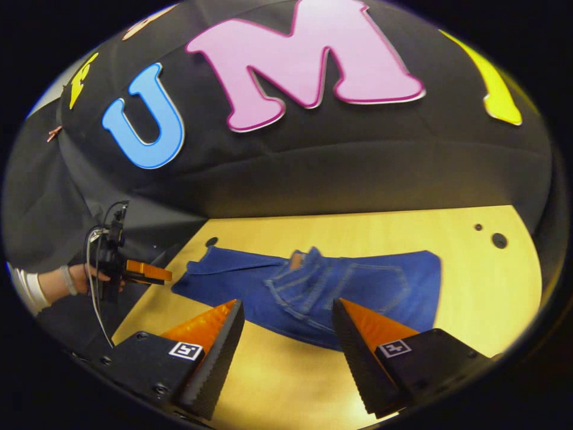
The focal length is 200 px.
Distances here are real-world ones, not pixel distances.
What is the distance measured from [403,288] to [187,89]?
667mm

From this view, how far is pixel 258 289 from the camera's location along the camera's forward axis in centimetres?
42.8

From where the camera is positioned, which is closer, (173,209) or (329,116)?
(329,116)

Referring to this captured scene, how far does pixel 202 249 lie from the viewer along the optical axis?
0.648 m

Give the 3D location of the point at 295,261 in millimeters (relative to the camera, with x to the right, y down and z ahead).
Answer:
(22, 130, 460)

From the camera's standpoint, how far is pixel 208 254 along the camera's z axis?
1.945 feet

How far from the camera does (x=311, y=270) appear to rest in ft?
1.397

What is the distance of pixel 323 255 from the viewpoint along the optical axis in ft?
1.524

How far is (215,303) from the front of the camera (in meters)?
0.418

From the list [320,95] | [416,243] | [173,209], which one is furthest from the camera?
[173,209]

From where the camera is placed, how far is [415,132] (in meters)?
0.279

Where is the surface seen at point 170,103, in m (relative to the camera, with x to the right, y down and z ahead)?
(-0.284, -0.318, 0.332)

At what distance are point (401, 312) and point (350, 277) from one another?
145 mm

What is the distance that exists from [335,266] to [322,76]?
0.441 metres

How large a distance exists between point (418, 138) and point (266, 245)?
1.678 ft

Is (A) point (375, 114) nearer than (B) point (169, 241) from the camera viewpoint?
Yes

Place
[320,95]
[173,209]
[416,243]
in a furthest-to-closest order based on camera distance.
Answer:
[173,209]
[416,243]
[320,95]

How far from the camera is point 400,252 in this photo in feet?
1.264

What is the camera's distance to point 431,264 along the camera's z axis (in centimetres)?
29.1

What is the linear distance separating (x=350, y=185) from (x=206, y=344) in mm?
460

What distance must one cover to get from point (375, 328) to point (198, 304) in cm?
48.9

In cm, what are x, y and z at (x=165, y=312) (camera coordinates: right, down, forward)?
(-36.4, 33.1, 42.2)

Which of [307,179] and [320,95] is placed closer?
[320,95]
